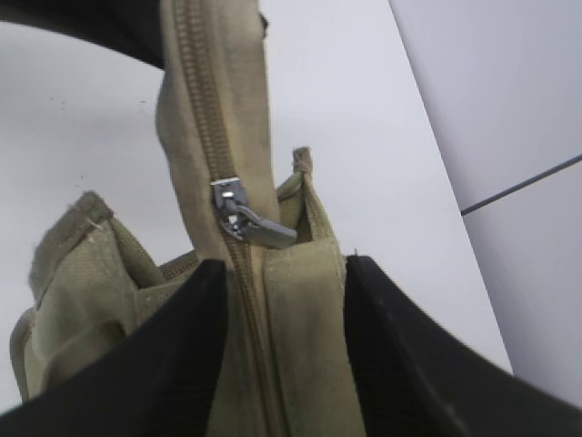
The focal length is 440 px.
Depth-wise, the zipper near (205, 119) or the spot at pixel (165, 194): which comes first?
The zipper near (205, 119).
